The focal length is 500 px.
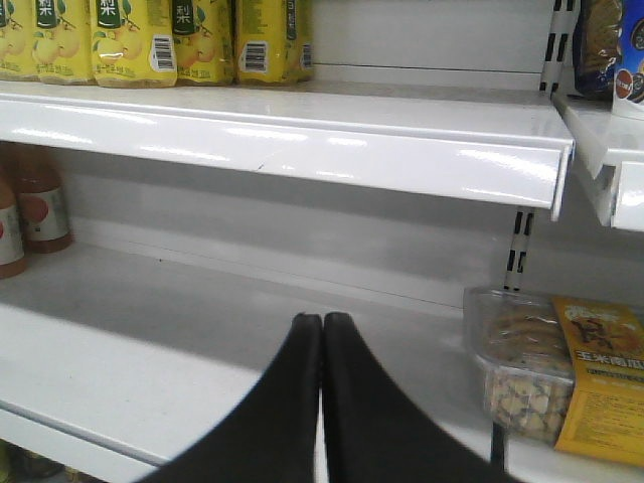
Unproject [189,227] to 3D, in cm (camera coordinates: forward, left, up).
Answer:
(78.5, 20.6, -0.3)

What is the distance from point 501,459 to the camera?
43.8cm

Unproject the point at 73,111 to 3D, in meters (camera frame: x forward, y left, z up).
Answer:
(0.337, 0.165, 0.077)

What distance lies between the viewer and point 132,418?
1.578 ft

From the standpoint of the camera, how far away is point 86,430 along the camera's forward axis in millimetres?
465

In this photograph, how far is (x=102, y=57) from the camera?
0.41 metres

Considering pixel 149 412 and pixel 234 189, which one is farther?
pixel 234 189

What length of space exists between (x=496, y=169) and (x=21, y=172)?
0.79 meters

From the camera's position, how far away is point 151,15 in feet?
1.36

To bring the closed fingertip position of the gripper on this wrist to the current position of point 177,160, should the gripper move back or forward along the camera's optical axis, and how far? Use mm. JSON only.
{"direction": "forward", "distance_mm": 188}

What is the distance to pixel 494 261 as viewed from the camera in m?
0.61

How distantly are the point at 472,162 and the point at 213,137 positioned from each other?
0.15 m

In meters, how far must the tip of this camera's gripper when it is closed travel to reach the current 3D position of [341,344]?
0.02

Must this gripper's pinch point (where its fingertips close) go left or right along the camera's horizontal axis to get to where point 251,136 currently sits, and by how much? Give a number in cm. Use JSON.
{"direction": "left", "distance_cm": 4.1}

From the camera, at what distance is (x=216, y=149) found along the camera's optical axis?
11.74 inches

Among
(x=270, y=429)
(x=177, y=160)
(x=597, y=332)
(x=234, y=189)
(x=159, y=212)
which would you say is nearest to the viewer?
(x=270, y=429)

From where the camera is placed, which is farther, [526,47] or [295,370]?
[526,47]

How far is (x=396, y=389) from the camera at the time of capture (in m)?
0.08

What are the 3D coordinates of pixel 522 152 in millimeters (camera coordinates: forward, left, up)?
(241, -97, 35)

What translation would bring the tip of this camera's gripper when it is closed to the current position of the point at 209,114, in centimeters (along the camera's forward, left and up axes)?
(18.7, 6.8, 9.9)

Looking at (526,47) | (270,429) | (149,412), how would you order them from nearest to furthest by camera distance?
1. (270,429)
2. (149,412)
3. (526,47)

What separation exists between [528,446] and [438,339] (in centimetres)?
17.9

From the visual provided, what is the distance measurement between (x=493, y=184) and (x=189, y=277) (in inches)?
23.83

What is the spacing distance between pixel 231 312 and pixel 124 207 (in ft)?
0.97

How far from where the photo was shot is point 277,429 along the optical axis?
71 millimetres

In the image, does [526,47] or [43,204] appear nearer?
[526,47]
